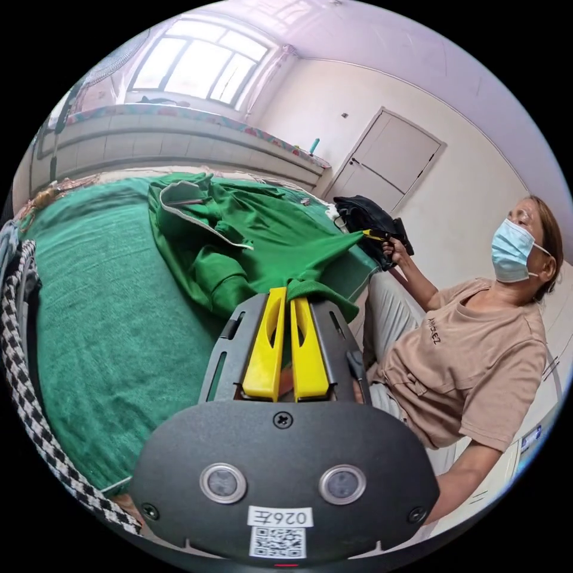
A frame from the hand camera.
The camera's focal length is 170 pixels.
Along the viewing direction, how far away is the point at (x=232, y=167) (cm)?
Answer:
Roughly 150.6 centimeters
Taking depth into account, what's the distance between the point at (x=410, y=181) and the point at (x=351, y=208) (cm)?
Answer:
Roughly 225.1 centimeters
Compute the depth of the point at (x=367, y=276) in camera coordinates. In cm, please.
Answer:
Roughly 72.3 centimeters
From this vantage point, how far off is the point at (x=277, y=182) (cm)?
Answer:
Roughly 115.6 centimeters
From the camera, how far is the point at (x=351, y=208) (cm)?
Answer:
Roughly 92.3 centimeters
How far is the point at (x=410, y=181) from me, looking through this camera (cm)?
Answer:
Roughly 192.8 centimeters
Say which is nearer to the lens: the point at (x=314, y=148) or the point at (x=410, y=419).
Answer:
The point at (x=410, y=419)
